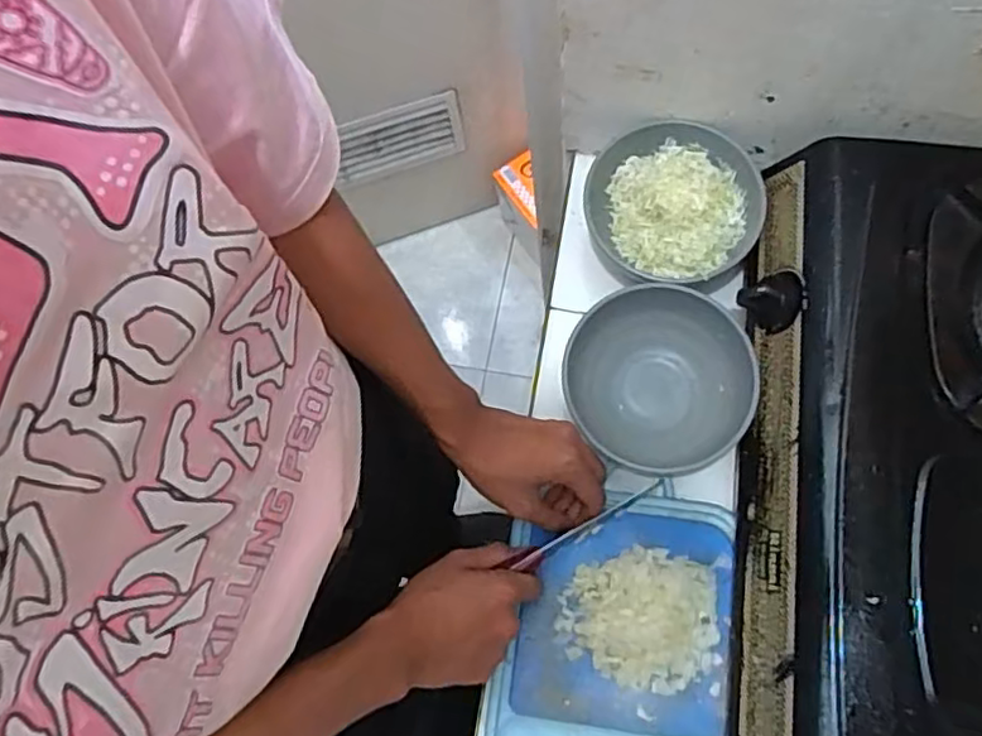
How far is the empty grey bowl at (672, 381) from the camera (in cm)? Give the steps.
Edge pixels: (560, 381), (759, 381)
Actual span ≈ 17.6 cm
Span in pixels = 759 - 560 = 199 px
Focal length ≈ 740 px
Distance = focal length * actual span / span in pixels = 740 * 17.6 / 199 = 65.4 cm
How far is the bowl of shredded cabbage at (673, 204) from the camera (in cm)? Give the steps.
Edge pixels: (583, 204), (765, 204)
Actual span ≈ 17.0 cm
Span in pixels = 765 - 583 = 182 px
Distance = focal length * actual span / span in pixels = 740 * 17.0 / 182 = 69.1 cm
